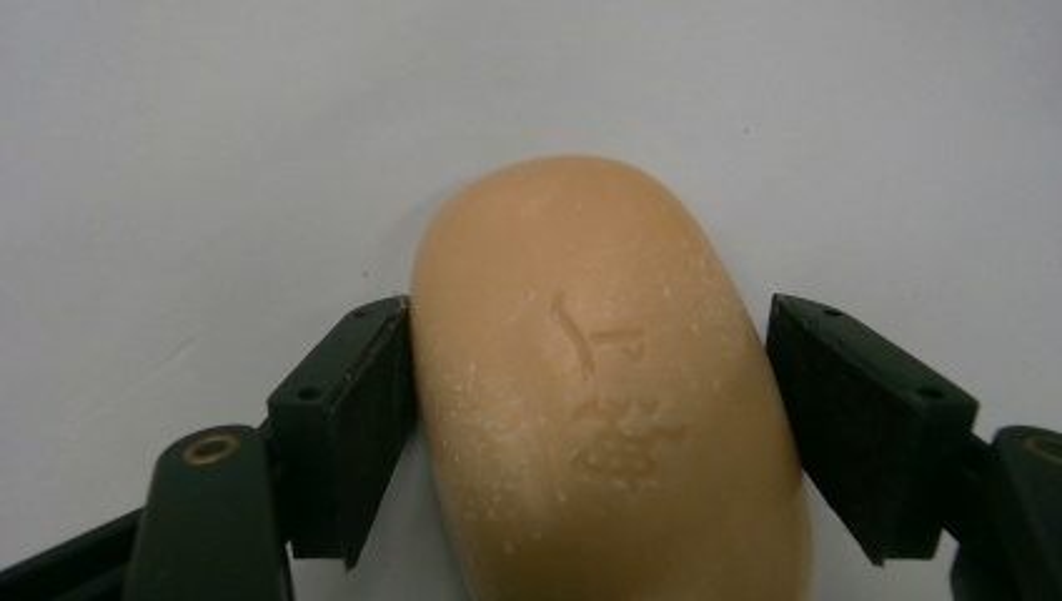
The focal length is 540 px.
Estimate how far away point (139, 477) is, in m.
0.098
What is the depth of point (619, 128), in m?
0.123
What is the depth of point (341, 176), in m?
0.119
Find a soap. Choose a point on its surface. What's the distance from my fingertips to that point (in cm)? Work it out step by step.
Where the fingertips would meet: pixel (580, 331), depth ≈ 11.2 cm
Soap: pixel (617, 464), depth ≈ 6.6 cm
Forward = object depth − fingertip depth = 6.6 − 11.2 = -4.6 cm
Right of the fingertips ≈ 0.0 cm
Down from the fingertips ≈ 1.3 cm
Straight-line distance = √(forward² + right² + down²) = √((-4.6)² + 0.0² + 1.3²) = 4.8 cm
